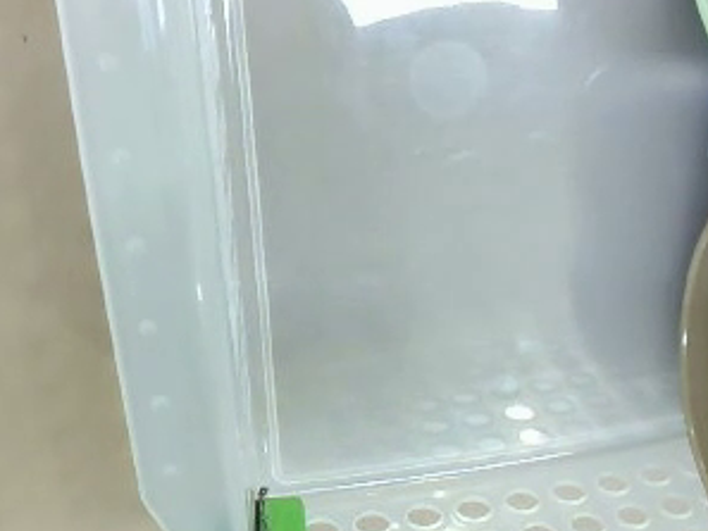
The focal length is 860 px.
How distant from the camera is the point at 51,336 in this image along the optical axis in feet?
0.576

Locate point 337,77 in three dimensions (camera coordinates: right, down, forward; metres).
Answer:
(-0.003, -0.037, 0.168)

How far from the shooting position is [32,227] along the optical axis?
0.165 m

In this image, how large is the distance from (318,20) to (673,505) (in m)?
0.137

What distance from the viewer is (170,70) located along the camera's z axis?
0.091 meters

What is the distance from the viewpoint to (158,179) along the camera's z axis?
92 mm

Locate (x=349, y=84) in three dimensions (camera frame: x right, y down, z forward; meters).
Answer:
(0.000, -0.036, 0.169)

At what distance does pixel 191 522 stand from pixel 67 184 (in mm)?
85

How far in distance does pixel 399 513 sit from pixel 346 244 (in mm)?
65

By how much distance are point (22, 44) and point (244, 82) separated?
0.043 metres

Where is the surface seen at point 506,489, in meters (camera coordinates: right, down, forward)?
(0.038, 0.053, 0.201)

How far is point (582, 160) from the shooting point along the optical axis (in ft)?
0.608

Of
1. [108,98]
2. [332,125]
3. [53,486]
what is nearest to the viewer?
[108,98]

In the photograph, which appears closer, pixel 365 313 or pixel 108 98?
pixel 108 98

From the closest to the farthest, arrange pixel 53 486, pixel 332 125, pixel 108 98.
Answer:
pixel 108 98 < pixel 332 125 < pixel 53 486

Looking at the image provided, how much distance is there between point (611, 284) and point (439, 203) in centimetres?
4.9

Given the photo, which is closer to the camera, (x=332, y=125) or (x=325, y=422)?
(x=332, y=125)

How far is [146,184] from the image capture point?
9.1 cm

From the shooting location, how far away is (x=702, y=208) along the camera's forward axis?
0.636 feet

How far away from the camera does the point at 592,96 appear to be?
18.0 cm

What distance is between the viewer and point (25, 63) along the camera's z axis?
15.1 centimetres

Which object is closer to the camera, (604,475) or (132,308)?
(132,308)
